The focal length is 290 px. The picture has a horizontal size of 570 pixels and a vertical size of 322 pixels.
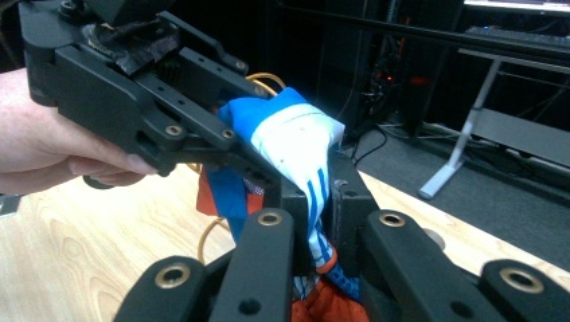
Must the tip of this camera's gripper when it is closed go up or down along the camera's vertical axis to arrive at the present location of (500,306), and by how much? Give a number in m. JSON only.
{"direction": "down", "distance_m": 0.019}

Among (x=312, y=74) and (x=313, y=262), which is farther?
(x=312, y=74)

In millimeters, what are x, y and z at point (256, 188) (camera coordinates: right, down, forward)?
(-14, 14, 145)

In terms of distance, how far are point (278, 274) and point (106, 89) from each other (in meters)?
0.092

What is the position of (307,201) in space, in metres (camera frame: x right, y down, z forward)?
(0.006, 0.012, 0.082)

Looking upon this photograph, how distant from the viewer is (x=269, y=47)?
152.9 centimetres

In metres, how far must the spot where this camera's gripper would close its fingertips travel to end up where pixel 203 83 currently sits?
0.082

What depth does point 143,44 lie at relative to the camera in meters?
0.130

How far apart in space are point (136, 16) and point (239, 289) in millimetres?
131

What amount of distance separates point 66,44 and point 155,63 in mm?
35

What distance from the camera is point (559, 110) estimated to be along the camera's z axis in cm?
141.5

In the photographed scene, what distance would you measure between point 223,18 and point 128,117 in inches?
55.22

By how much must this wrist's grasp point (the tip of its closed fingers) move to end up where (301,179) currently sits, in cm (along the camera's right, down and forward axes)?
(-0.4, -0.1, -2.4)

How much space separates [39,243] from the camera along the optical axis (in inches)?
16.72

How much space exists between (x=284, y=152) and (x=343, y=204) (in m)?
0.027

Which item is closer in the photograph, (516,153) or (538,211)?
(538,211)

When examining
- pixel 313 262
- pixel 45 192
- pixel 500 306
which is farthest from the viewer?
pixel 45 192

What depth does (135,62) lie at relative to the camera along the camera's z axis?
4.72 inches

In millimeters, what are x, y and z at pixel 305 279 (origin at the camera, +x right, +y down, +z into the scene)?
(6, 35, 86)

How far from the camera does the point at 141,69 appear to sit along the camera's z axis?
0.122 m

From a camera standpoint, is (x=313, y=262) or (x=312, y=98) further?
(x=312, y=98)

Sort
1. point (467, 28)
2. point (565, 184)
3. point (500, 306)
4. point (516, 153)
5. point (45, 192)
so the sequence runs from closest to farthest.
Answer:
point (500, 306) < point (45, 192) < point (467, 28) < point (565, 184) < point (516, 153)

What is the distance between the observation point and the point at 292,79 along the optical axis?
1.690 m

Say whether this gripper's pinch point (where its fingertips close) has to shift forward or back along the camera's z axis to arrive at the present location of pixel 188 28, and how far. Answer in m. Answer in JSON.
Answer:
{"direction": "forward", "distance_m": 0.047}

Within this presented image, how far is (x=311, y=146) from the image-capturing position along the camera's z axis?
9.6 cm

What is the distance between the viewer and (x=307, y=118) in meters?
0.105

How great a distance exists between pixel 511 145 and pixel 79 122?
1832 mm
